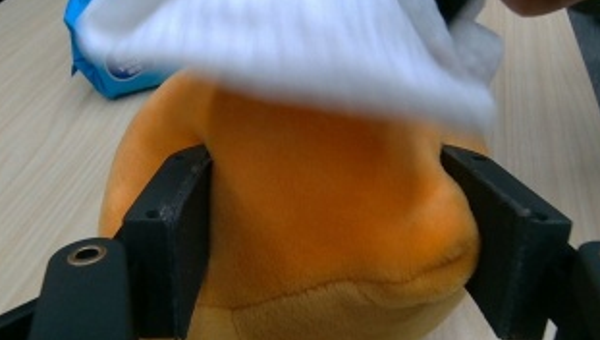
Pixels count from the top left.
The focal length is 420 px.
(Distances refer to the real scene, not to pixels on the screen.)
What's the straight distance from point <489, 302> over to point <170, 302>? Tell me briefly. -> Approximately 5.6 cm.
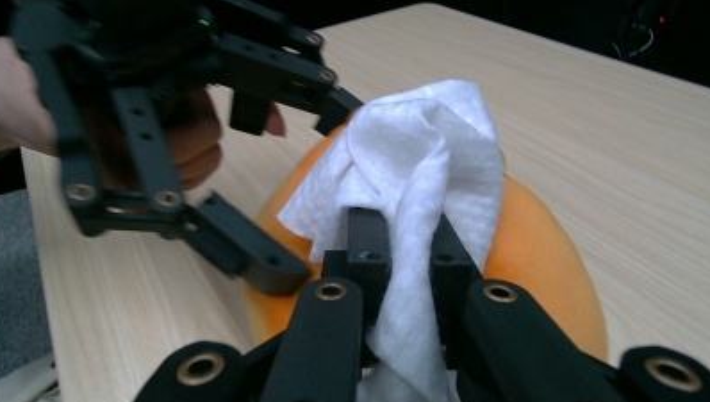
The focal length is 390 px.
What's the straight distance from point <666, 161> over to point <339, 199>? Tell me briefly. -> Approximately 34.2 cm.
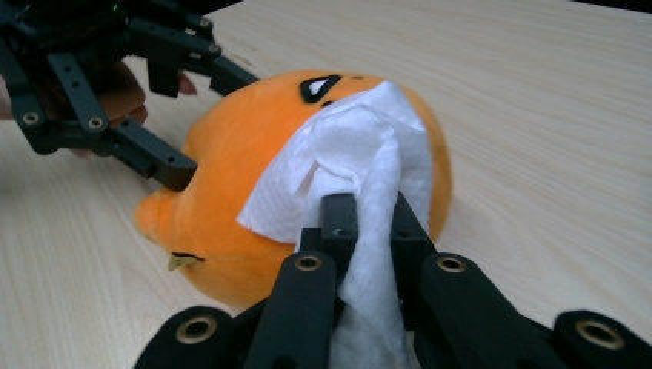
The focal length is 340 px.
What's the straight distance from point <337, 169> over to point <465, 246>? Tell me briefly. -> Approximately 12.6 cm.
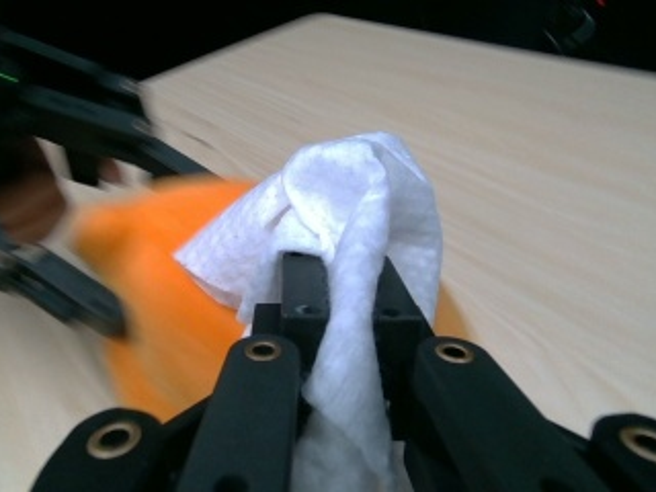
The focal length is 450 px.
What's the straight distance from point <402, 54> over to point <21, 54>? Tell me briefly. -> Approximately 44.1 cm.
